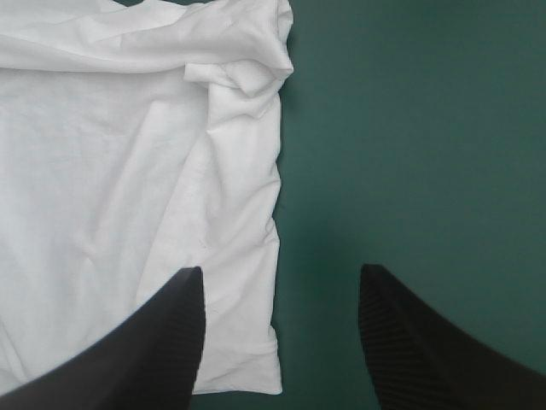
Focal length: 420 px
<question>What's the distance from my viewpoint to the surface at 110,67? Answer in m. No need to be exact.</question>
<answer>That's 0.33 meters.</answer>
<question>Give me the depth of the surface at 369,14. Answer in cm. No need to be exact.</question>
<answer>Maybe 34 centimeters.</answer>
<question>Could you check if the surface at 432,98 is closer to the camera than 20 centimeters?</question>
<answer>no</answer>
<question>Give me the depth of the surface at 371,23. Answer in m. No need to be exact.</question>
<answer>0.34 meters, roughly.</answer>
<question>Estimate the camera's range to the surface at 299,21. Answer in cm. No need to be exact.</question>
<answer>Maybe 35 centimeters.</answer>
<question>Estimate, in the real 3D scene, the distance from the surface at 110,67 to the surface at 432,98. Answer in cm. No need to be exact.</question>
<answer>I get 25 centimeters.</answer>
